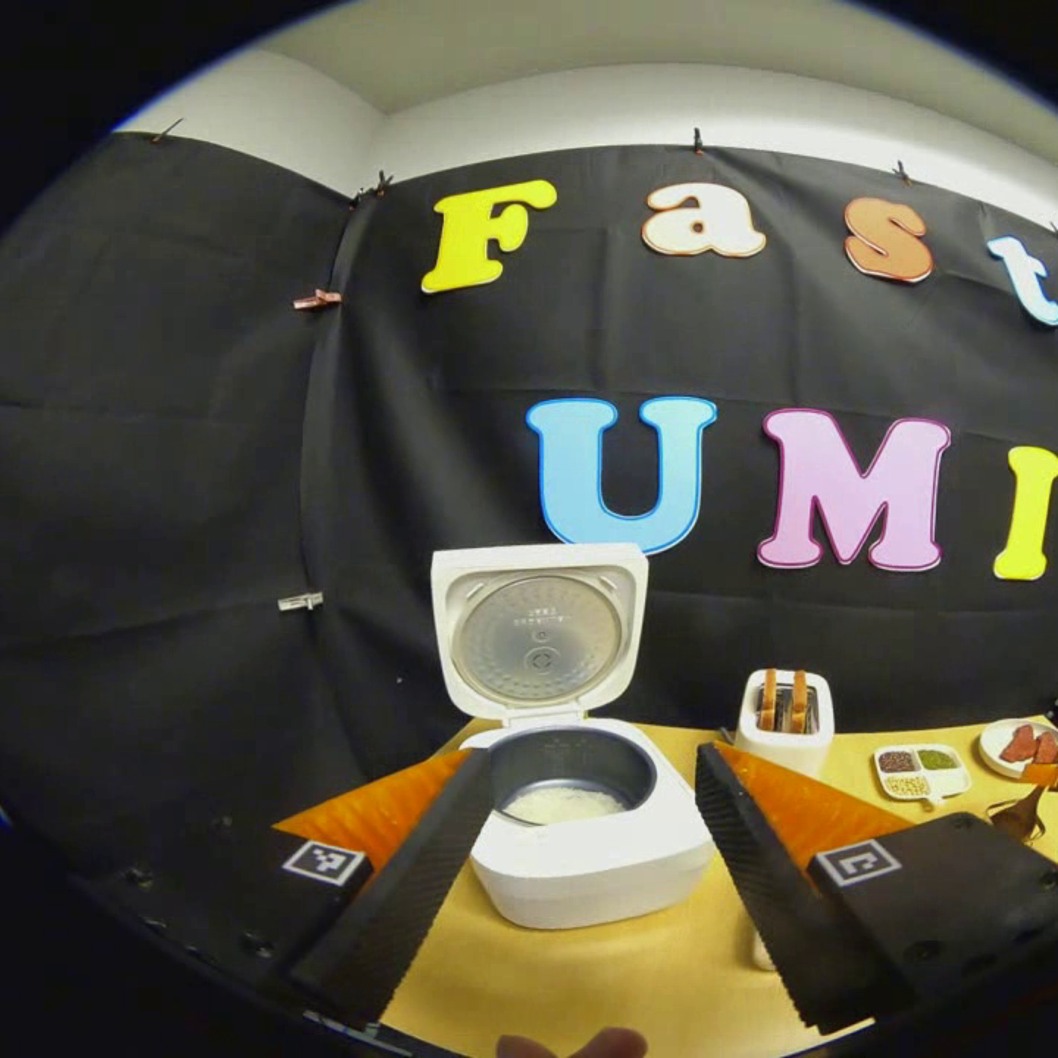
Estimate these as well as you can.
[request] Does the lid at pixel (542, 600) fit in 10cm of space side to side? (Y/N)
[reply] N
[request] Depth to the lid at pixel (542, 600), please.
[reply] 50.9cm
